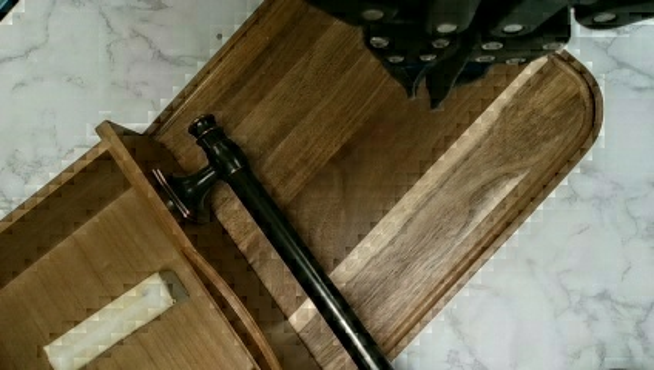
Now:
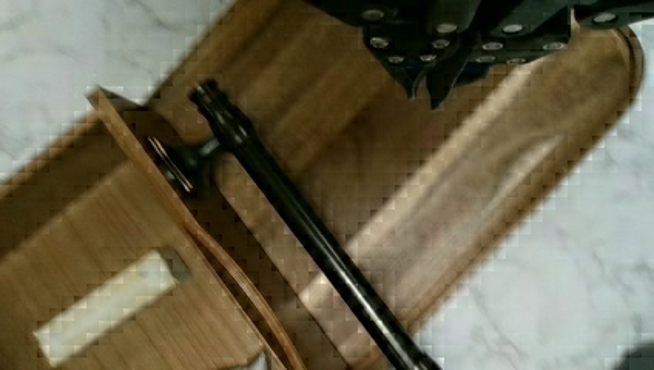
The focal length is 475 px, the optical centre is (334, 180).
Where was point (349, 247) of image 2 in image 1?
[336, 272]
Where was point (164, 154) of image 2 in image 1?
[164, 182]
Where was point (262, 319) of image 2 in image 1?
[251, 338]
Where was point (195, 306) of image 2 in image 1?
[190, 324]
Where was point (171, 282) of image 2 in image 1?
[171, 302]
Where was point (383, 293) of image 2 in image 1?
[365, 318]
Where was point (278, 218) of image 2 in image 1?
[267, 242]
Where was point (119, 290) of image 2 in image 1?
[121, 309]
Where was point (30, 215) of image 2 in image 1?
[41, 238]
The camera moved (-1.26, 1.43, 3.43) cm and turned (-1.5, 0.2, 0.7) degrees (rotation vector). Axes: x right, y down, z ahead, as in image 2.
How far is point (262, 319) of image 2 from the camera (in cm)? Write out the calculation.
Same point in image 1: (251, 338)
Lens distortion: small
Without the rotation = (251, 338) rotated by (1.5, -0.2, -0.7) degrees = (252, 325)
Parallax in x = 252 - 262 = -10 px
Pixels from centre = 252 - 334 = -82 px
Depth = (focal length × move right - pixels from centre × move ahead) / parallax = (475 × (-1.26) - (-82) × 3.43) / (-10) = (-598.5 - (-281.26)) / (-10) = -317.24 / (-10) = 31.7 cm
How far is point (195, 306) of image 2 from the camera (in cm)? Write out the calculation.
Same point in image 1: (190, 324)
Lens distortion: small
Without the rotation = (190, 324) rotated by (1.5, -0.2, -0.7) degrees = (191, 312)
Parallax in y = 312 - 306 = 6 px, too small to triangulate
Estimated depth ≈ 39.0 cm
